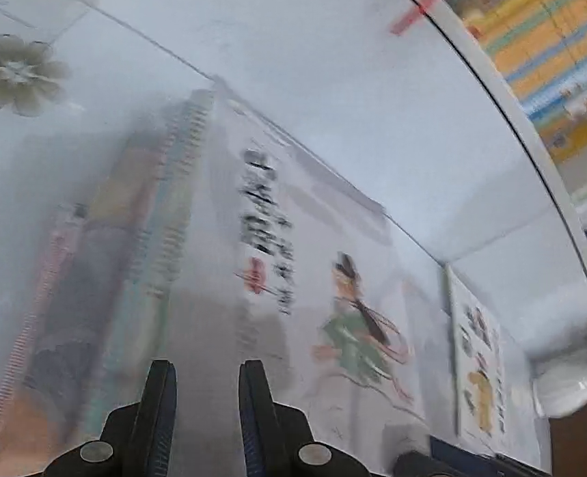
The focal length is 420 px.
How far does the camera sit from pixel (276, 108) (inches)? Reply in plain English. Pixel (276, 108) lies at roughly 14 inches from the camera.
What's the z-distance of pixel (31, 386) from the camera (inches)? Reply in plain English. Looking through the camera, pixel (31, 386) is about 5 inches away.
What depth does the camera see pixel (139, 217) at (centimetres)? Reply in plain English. From the viewpoint of this photo, pixel (139, 217) is 21 centimetres away.
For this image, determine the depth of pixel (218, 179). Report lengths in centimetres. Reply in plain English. The range from the camera to pixel (218, 179) is 19 centimetres.
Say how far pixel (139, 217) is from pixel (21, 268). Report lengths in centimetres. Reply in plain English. The direct distance between pixel (139, 217) and pixel (21, 268) works out to 7 centimetres.
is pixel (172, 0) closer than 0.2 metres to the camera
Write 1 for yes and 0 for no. 0
